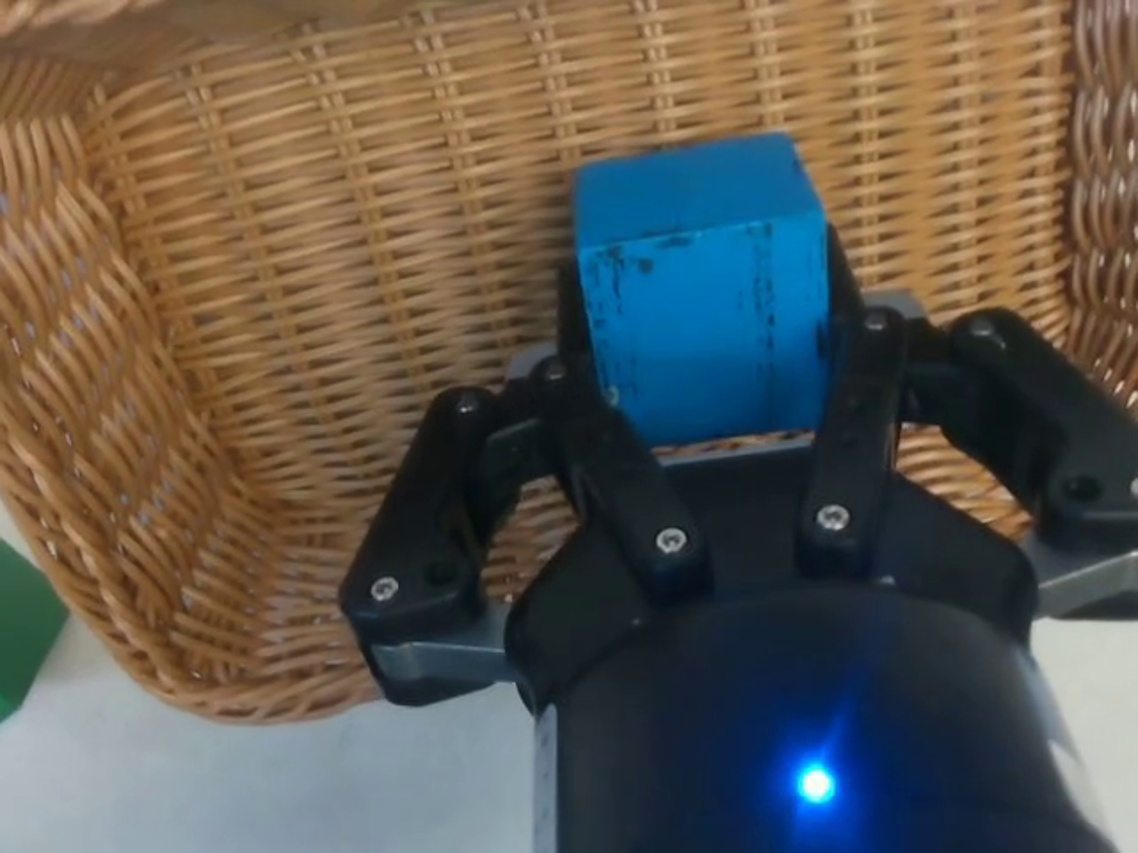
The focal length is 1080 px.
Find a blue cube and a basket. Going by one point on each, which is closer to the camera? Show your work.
Blue cube: pixel (701, 240), depth ≈ 18.8 cm
Basket: pixel (287, 212), depth ≈ 27.3 cm
Compare the depths: 18.8 < 27.3
Answer: blue cube
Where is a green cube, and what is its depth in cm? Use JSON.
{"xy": [32, 613], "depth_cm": 32.5}
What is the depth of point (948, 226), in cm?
28.8
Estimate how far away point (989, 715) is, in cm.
11.0
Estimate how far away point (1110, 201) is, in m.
0.28
